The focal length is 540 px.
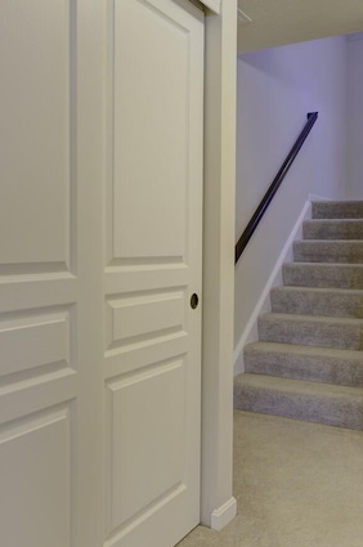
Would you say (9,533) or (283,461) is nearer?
(9,533)

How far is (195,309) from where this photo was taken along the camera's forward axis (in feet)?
6.64

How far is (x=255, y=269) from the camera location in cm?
395

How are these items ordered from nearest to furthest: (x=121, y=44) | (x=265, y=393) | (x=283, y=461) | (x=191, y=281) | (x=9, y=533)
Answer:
(x=9, y=533), (x=121, y=44), (x=191, y=281), (x=283, y=461), (x=265, y=393)

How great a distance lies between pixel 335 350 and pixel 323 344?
0.39 feet

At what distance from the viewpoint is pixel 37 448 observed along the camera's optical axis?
1332 millimetres

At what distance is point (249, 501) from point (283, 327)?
166cm

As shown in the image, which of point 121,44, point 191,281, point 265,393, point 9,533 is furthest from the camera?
point 265,393

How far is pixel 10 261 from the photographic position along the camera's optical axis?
1.23 m

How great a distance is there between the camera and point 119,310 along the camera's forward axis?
1.66 metres

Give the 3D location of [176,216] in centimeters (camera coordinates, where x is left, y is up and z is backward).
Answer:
(1, 20, -186)

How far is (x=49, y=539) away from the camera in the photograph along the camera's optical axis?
54.3 inches

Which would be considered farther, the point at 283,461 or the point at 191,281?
the point at 283,461

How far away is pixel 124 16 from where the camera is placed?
158 cm

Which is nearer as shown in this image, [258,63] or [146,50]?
[146,50]

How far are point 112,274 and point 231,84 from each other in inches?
37.8

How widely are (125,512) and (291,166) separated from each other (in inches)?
136

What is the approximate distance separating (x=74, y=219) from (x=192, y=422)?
39.9 inches

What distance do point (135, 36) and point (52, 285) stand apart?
834 millimetres

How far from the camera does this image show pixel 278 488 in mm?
2452

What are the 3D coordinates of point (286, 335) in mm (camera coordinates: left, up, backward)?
(-754, -430, -3828)

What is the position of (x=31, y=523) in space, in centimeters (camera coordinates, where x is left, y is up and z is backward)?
(36, -59, -132)

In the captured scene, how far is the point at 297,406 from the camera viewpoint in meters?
3.29
